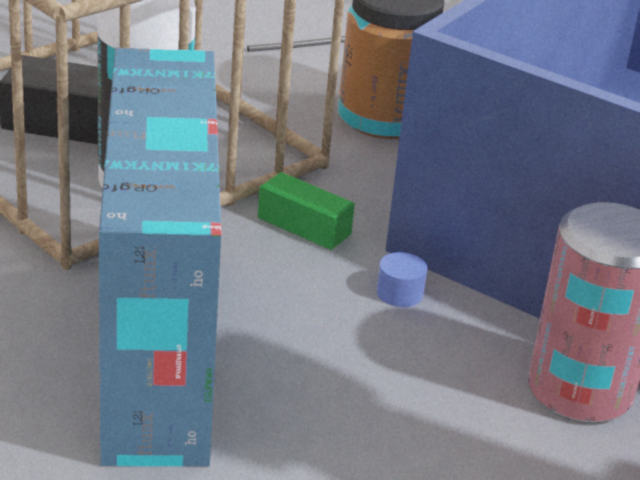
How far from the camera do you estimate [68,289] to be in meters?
0.94

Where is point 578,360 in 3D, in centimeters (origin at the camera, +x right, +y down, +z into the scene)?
(15.2, 7.1, 84.2)

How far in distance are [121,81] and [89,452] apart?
0.22 m

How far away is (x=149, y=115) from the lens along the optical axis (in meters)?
0.82

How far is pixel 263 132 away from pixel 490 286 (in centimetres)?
26.0

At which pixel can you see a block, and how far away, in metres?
(306, 210), 0.999 metres

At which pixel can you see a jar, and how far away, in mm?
(379, 62), 1102 mm

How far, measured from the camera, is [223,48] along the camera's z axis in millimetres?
1255

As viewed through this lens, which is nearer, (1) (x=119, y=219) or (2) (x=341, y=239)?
(1) (x=119, y=219)

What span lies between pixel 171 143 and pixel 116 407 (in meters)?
0.15

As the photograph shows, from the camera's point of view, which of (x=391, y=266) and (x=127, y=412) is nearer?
(x=127, y=412)

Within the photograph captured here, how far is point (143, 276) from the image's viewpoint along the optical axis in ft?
2.41

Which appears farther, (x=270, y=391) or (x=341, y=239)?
(x=341, y=239)

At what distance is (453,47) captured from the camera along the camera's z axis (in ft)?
2.96

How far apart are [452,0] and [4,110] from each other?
48.5 cm

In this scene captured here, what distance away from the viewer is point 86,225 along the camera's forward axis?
1.01 meters

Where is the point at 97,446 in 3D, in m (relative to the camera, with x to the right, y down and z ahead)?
(-0.127, 0.118, 0.818)

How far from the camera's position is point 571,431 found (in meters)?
0.86

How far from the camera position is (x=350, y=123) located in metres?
1.14
